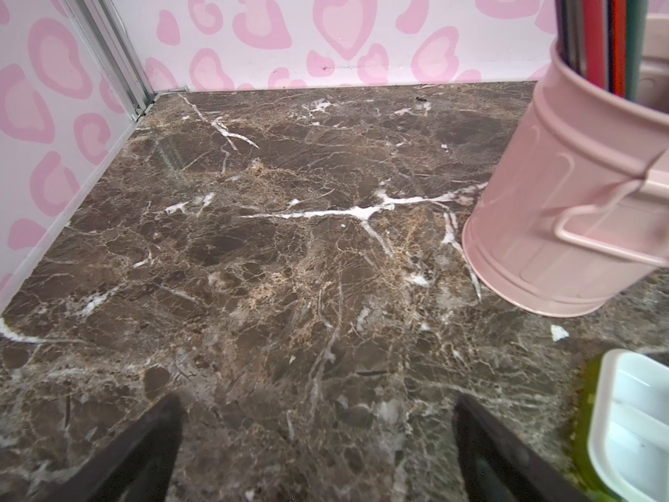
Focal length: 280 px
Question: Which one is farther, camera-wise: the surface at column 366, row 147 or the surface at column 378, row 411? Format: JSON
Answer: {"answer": "surface at column 366, row 147"}

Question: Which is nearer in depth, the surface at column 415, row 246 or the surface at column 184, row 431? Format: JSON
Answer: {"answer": "surface at column 184, row 431"}

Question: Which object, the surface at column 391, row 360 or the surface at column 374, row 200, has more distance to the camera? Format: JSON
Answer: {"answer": "surface at column 374, row 200"}

